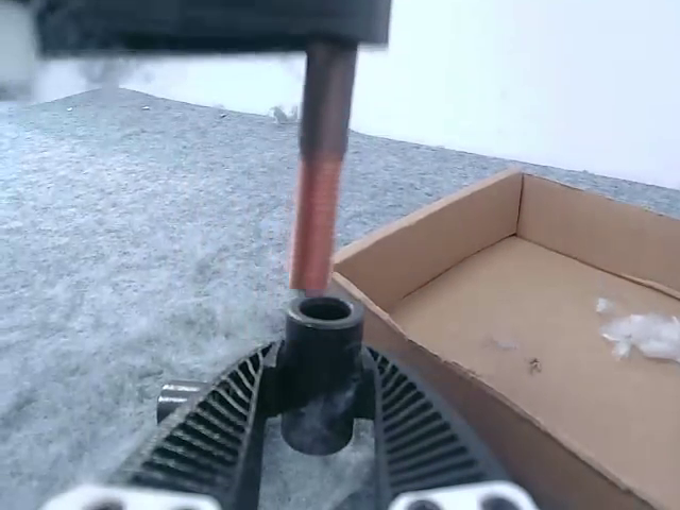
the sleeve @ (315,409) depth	10.8 centimetres
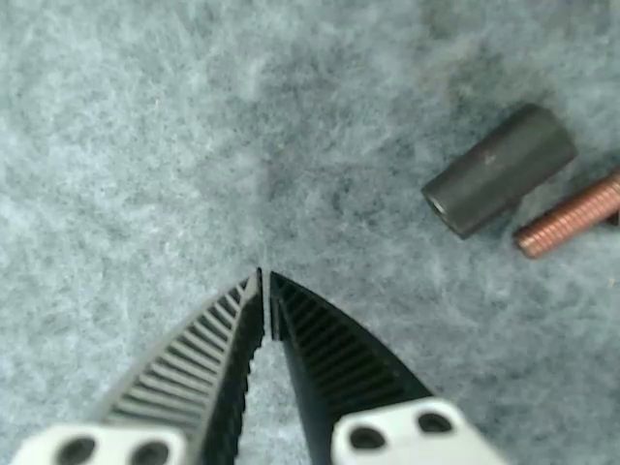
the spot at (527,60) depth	11.3 centimetres
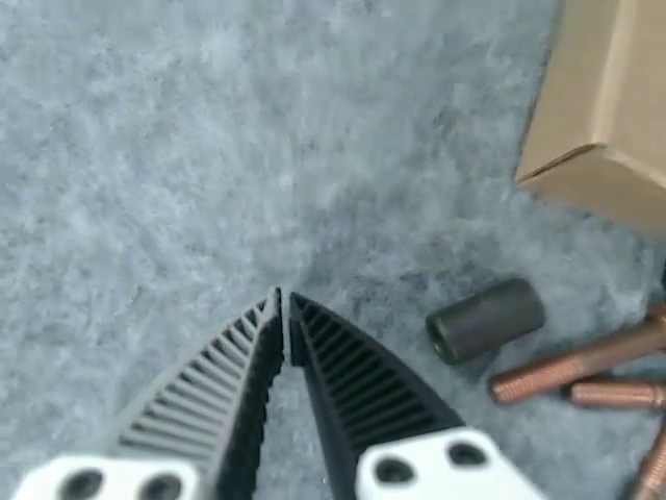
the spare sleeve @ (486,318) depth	14.3 centimetres
